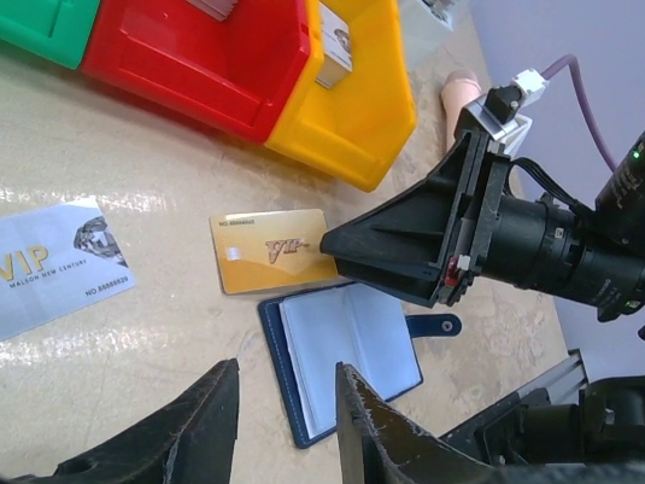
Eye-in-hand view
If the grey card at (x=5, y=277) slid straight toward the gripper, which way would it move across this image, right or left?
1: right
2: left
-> 1
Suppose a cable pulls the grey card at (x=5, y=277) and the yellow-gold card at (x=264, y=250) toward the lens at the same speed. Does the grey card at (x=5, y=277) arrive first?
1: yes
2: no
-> 1
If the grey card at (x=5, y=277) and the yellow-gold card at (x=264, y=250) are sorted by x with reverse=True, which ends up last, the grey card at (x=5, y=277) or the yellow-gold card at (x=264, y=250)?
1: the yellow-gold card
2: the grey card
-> 2
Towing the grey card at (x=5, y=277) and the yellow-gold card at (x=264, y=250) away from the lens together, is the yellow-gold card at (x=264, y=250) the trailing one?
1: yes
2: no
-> 2
